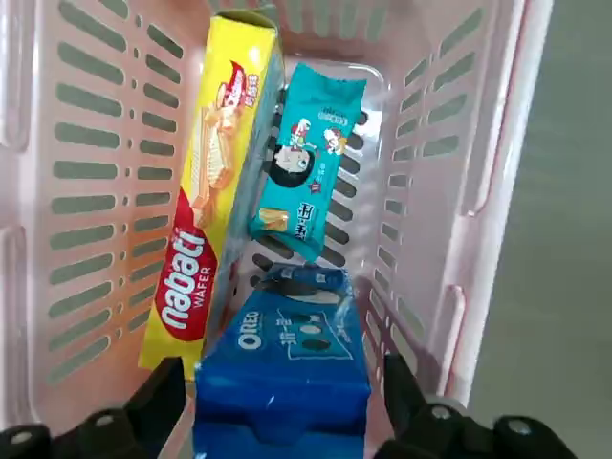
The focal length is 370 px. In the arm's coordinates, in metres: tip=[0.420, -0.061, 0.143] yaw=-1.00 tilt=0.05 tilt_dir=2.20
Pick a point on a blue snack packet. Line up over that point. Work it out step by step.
Blue snack packet: pixel (288, 369)
Spot straight below the gripper: (287, 360)
Error right in the image ≈ 0.003 m
Error up in the image ≈ 0.010 m, ignoring height (the point only appears below the landing spot because of the viewpoint)
Image right, in the arm's axes = (cos(yaw), sin(yaw)) = (cos(-1.00), sin(-1.00)) = (0.540, -0.841)
Image up, in the arm's axes = (-sin(yaw), cos(yaw)) = (0.841, 0.540)
Move = error right × image right + error up × image up = 0.003 × (0.540, -0.841) + 0.010 × (0.841, 0.540) = (0.010, 0.003) m
Goal = tip + move = (0.420, -0.061) + (0.010, 0.003) = (0.430, -0.058) m
Length of the move = √(0.010² + 0.003²) = 0.010 m
Lined up already (within 0.02 m)? 0.010 < 0.02, so yes
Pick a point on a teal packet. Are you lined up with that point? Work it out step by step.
Teal packet: pixel (308, 162)
Spot straight below the gripper: (287, 360)
Error right in the image ≈ 0.005 m
Error up in the image ≈ 0.089 m
Image right, in the arm's axes = (cos(yaw), sin(yaw)) = (cos(-1.00), sin(-1.00)) = (0.540, -0.841)
Image up, in the arm's axes = (-sin(yaw), cos(yaw)) = (0.841, 0.540)
Move = error right × image right + error up × image up = 0.005 × (0.540, -0.841) + 0.089 × (0.841, 0.540) = (0.078, 0.044) m
Goal = tip + move = (0.420, -0.061) + (0.078, 0.044) = (0.498, -0.017) m
Length of the move = √(0.078² + 0.044²) = 0.090 m
Lined up (within 0.02 m)? 0.090 ≥ 0.02, so no
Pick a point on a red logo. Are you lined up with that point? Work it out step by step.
Red logo: pixel (187, 277)
Spot straight below the gripper: (287, 360)
Error right in the image ≈ -0.058 m
Error up in the image ≈ 0.025 m
Image right, in the arm's axes = (cos(yaw), sin(yaw)) = (cos(-1.00), sin(-1.00)) = (0.540, -0.841)
Image up, in the arm's axes = (-sin(yaw), cos(yaw)) = (0.841, 0.540)
Move = error right × image right + error up × image up = -0.058 × (0.540, -0.841) + 0.025 × (0.841, 0.540) = (-0.010, 0.062) m
Goal = tip + move = (0.420, -0.061) + (-0.010, 0.062) = (0.410, 0.001) m
Length of the move = √((-0.010)² + 0.062²) = 0.063 m
Lined up (within 0.02 m)? 0.063 ≥ 0.02, so no
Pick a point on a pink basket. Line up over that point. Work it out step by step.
Pink basket: pixel (479, 172)
Spot straight below the gripper: (287, 360)
Error right in the image ≈ 0.072 m
Error up in the image ≈ 0.077 m
Image right, in the arm's axes = (cos(yaw), sin(yaw)) = (cos(-1.00), sin(-1.00)) = (0.540, -0.841)
Image up, in the arm's axes = (-sin(yaw), cos(yaw)) = (0.841, 0.540)
Move = error right × image right + error up × image up = 0.072 × (0.540, -0.841) + 0.077 × (0.841, 0.540) = (0.104, -0.019) m
Goal = tip + move = (0.420, -0.061) + (0.104, -0.019) = (0.524, -0.080) m
Length of the move = √(0.104² + (-0.019)²) = 0.106 m
Lined up already (within 0.02 m)? 0.106 ≥ 0.02, so no
